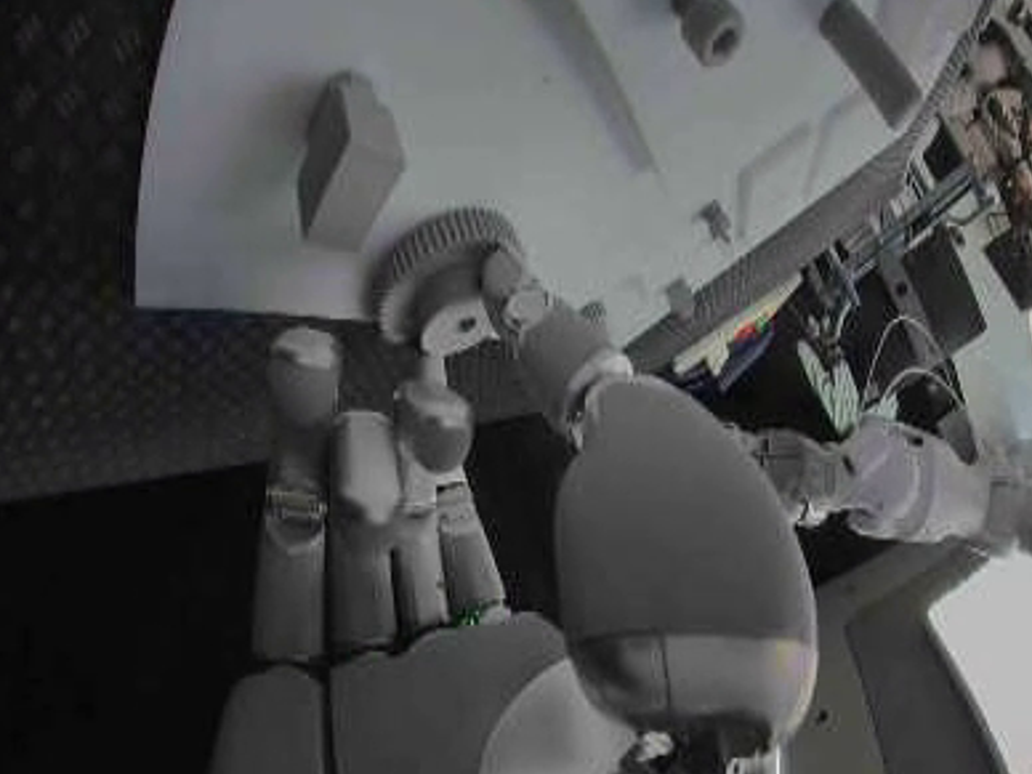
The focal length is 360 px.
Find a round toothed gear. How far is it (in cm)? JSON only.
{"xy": [448, 246], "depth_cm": 10.5}
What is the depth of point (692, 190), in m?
0.155
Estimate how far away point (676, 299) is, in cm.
26.2
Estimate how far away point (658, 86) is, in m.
0.081
